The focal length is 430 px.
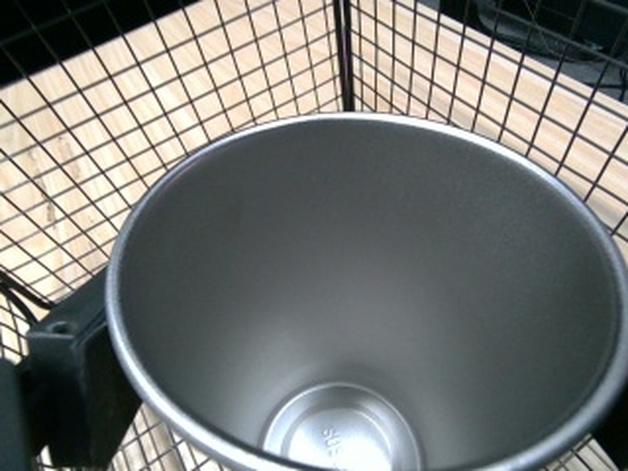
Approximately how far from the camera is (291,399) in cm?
13.0

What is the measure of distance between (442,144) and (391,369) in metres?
0.068

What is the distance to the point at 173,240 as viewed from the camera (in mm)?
84

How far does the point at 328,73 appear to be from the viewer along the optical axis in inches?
12.72

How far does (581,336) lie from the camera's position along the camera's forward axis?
0.244ft

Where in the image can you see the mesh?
(4, 126)

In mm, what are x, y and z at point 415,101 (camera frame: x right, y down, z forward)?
(69, -92, 293)

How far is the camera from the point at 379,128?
0.313 ft

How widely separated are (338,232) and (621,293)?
6.2 cm

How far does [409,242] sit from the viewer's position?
10.8 cm

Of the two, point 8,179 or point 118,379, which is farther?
point 8,179

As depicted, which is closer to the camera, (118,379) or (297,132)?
(118,379)

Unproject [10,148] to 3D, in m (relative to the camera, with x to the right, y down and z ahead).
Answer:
(-0.236, -0.068, 0.322)

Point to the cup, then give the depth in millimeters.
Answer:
(367,295), 122 millimeters

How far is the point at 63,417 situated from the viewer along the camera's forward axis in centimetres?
6.3

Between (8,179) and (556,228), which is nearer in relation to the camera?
(556,228)

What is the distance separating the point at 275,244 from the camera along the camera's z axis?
4.17 inches

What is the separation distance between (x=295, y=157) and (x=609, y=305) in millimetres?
65

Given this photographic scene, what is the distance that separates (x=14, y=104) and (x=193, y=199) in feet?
1.220
